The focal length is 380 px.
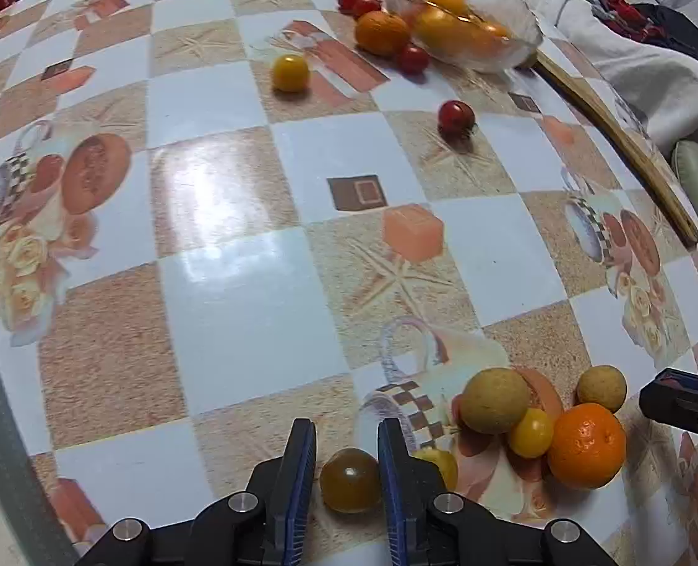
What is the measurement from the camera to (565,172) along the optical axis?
0.739 ft

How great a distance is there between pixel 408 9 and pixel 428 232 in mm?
167

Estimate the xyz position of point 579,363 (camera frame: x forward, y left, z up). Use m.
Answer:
(0.169, -0.120, -0.038)

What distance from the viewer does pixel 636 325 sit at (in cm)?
18.8

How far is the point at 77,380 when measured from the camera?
0.121 meters

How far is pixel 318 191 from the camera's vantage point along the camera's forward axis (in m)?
0.175

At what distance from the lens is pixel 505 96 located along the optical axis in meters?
0.246

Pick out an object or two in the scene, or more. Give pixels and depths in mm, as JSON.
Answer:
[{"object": "small yellow tomato", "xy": [530, 432], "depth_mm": 133}, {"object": "dark yellow cherry tomato", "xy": [349, 479], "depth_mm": 109}, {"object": "tan longan", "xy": [493, 400], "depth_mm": 130}]

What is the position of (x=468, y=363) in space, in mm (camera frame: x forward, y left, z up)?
(156, -51, -34)

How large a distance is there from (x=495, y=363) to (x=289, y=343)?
0.090 m

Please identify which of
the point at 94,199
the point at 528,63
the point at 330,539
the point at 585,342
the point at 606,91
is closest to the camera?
the point at 330,539

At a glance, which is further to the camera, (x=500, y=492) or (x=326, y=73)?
(x=326, y=73)

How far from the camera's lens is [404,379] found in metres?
0.148

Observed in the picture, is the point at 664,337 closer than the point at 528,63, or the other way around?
the point at 664,337

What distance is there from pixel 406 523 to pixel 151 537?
57mm

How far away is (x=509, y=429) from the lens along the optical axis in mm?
133

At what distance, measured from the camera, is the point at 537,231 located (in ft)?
0.639

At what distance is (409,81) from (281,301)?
17.2 centimetres
